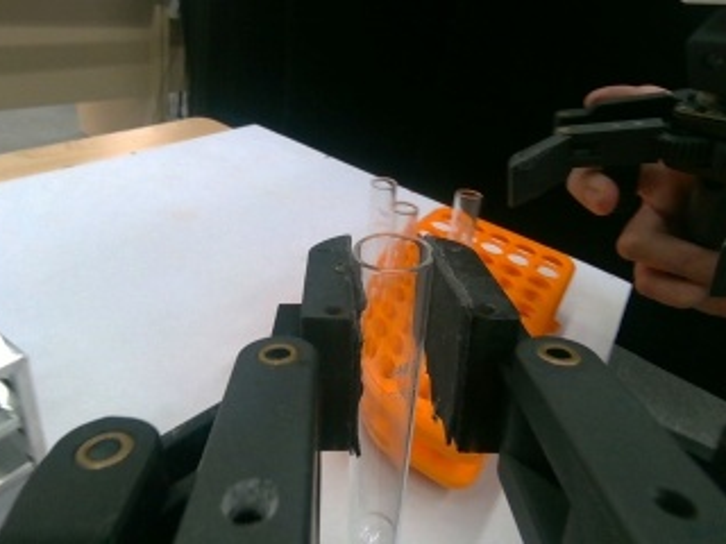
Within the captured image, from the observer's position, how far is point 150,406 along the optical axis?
26.4cm

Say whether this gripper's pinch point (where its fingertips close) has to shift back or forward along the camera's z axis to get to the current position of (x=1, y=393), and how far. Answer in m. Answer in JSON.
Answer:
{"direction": "forward", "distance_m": 0.073}

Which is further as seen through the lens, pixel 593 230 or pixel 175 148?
pixel 593 230

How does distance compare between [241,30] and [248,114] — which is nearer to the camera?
[241,30]

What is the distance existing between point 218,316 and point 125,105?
1.91 m

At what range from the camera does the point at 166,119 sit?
6.015 feet

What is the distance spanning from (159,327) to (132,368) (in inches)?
1.50

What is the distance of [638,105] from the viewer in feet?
0.84

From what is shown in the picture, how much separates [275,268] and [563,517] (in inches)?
13.75

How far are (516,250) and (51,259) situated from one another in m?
0.36

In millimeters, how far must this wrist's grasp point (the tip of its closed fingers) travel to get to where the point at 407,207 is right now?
166

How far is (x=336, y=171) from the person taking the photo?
594 mm

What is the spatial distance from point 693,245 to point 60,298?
37.5cm

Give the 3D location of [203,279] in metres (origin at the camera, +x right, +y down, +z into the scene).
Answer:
(-0.121, 0.006, 0.367)

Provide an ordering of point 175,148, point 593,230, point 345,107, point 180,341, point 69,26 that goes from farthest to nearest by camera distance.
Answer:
point 69,26 > point 345,107 > point 593,230 > point 175,148 > point 180,341

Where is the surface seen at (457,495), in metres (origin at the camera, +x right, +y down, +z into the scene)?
(0.049, 0.118, 0.261)

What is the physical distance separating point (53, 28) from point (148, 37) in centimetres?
32.2

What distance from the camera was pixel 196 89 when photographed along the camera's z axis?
146.0 cm

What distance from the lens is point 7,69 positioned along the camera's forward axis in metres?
1.40

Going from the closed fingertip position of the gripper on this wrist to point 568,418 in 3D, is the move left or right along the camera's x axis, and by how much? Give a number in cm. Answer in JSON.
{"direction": "right", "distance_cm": 2.1}

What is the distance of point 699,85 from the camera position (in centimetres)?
22.9

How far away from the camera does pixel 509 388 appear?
0.257 feet

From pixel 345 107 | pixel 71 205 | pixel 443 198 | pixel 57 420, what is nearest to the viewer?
pixel 57 420

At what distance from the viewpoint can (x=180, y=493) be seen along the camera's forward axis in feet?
0.20

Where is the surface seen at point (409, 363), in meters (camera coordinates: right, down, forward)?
(0.009, 0.017, 0.092)

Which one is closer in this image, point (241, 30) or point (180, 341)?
point (180, 341)

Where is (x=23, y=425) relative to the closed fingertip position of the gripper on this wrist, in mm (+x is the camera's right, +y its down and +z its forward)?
(-146, 62, 86)
